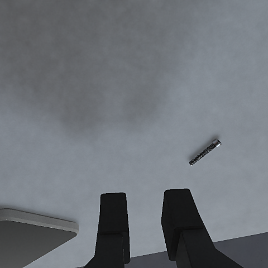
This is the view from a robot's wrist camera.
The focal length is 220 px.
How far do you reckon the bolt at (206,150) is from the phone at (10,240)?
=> 15.8 cm
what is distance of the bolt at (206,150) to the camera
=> 13.6 cm
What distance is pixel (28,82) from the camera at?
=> 8.2 cm
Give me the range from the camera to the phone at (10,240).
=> 16.2 cm
